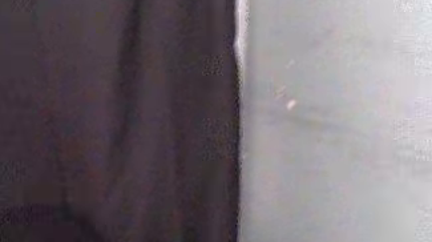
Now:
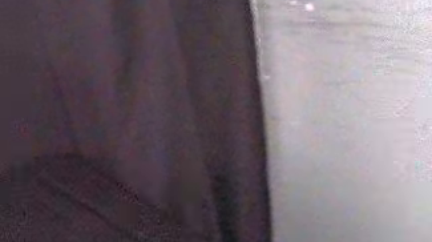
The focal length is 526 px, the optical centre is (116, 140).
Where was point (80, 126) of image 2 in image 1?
[70, 180]
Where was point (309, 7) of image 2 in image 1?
[291, 103]
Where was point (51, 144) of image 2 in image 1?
[41, 193]
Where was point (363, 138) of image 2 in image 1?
[327, 226]
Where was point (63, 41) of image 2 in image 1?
[67, 102]
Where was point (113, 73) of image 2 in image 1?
[108, 136]
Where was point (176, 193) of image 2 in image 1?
out of view
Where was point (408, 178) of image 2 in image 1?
out of view
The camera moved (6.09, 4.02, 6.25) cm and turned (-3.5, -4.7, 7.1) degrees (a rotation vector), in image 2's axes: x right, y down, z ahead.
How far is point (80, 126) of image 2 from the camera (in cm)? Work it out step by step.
Same point in image 1: (70, 180)
Lens distortion: small
Without the rotation = (70, 180) rotated by (3.5, 4.7, -7.1) degrees = (117, 150)
Disparity in x = 117 - 80 = 37 px
Pixels from centre = 117 - 116 = 1 px
Depth = (focal length * move right - pixels from centre * move ahead) / disparity = (526 * 6.09 - 1 * 6.25) / 37 = (3203.34 - 6.25) / 37 = 3197.09 / 37 = 86.4 cm
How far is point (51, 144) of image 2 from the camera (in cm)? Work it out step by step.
Same point in image 1: (41, 193)
Lens distortion: small
Without the rotation = (41, 193) rotated by (3.5, 4.7, -7.1) degrees = (90, 167)
Disparity in x = 90 - 51 = 39 px
Pixels from centre = 90 - 116 = -26 px
Depth = (focal length * move right - pixels from centre * move ahead) / disparity = (526 * 6.09 - (-26) * 6.25) / 39 = (3203.34 - (-162.5)) / 39 = 3365.84 / 39 = 86.3 cm
